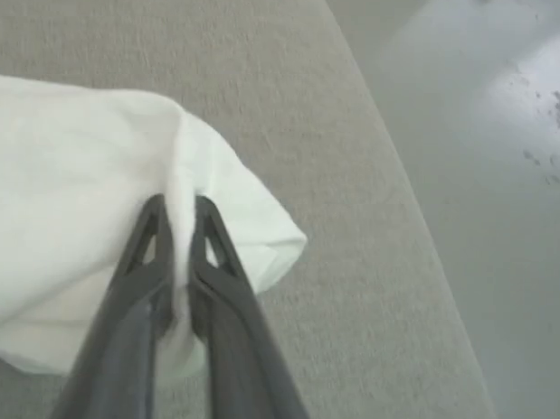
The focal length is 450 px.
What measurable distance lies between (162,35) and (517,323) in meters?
0.696

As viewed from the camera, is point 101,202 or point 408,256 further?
point 408,256

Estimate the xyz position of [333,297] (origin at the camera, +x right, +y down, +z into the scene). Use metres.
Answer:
(0.022, 0.039, 0.216)

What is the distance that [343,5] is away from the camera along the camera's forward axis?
92.0cm

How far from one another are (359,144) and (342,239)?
0.212 feet

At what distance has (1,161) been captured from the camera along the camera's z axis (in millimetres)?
128

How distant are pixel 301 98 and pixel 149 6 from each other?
0.101m

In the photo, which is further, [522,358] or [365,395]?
[522,358]

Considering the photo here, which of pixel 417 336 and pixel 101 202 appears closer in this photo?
pixel 101 202

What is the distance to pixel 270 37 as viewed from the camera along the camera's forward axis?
0.271m

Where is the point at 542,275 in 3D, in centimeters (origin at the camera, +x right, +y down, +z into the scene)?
(39.2, 9.8, 80.9)

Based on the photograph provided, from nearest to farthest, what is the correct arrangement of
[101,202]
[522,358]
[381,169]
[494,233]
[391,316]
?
[101,202] < [391,316] < [381,169] < [522,358] < [494,233]

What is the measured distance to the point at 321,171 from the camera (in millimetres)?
245

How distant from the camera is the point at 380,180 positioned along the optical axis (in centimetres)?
26.5

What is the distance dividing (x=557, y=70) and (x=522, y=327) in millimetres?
625

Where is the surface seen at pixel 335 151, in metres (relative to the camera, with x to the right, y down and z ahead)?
(0.029, -0.032, 0.255)

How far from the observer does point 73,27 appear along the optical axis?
201mm

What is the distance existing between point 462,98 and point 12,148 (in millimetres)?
922

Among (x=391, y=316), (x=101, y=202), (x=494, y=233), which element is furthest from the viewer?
(x=494, y=233)

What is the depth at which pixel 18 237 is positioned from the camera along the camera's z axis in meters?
0.122

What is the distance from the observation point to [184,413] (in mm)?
159

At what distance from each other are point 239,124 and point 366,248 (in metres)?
0.087

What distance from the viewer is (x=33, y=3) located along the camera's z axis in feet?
0.640
